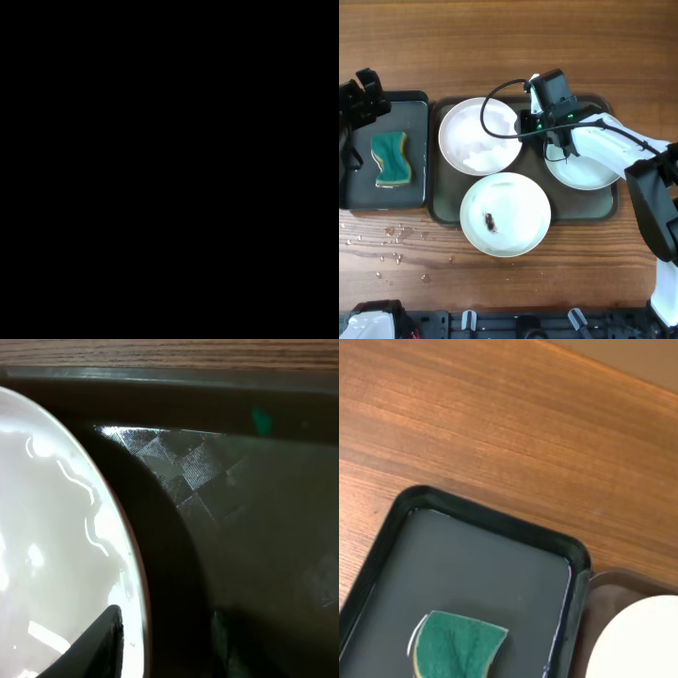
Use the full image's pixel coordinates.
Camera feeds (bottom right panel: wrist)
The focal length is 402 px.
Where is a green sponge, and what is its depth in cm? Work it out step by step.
Pixel: (458, 652)
Endpoints: (409, 651), (489, 671)
Size in pixels = sqrt((489 - 409)^2 + (671 - 651)^2) = 82 px
Real size: about 7.0 cm
Depth = focal length * real size / size in pixels = 402 * 7.0 / 82 = 34.3 cm
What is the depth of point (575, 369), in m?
0.525
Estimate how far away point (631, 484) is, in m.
0.463
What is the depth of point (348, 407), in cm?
43.3
